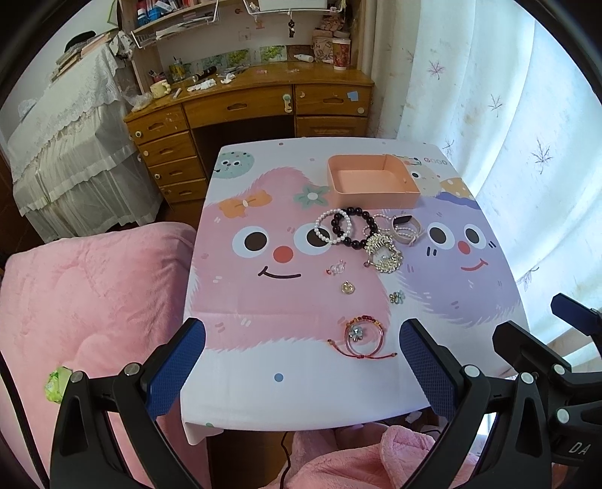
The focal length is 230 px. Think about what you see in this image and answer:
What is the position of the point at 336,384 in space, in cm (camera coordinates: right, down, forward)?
(5.1, 17.9, 28.3)

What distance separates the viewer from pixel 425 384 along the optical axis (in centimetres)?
7.6

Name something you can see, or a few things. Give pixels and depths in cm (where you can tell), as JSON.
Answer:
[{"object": "pink tray", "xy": [371, 196], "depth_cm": 40.8}, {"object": "gold pendant", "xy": [347, 288], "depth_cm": 35.7}, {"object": "soft printed cloth", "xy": [241, 286], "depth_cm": 36.5}, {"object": "red cord bracelet", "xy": [363, 337]}, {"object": "little flower stud", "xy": [396, 297], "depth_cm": 34.3}, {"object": "white-strap watch", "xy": [406, 230], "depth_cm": 41.4}]

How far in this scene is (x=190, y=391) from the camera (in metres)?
0.275

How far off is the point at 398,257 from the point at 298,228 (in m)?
0.187

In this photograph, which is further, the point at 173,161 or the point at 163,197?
the point at 163,197

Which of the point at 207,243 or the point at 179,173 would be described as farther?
the point at 179,173

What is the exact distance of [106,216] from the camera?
112.1 centimetres

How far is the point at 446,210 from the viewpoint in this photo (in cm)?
44.1

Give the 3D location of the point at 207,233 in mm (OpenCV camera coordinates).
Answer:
(-179, -42, 423)

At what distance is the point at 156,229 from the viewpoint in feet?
1.975

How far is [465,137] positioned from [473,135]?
0.031 m

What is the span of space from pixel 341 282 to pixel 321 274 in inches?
1.38

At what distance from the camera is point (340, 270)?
37.4cm

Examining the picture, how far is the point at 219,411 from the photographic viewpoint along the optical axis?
0.861ft

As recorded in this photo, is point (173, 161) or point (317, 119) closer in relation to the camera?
point (317, 119)

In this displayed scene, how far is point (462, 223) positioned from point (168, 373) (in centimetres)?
55.6

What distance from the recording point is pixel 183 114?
2.633ft
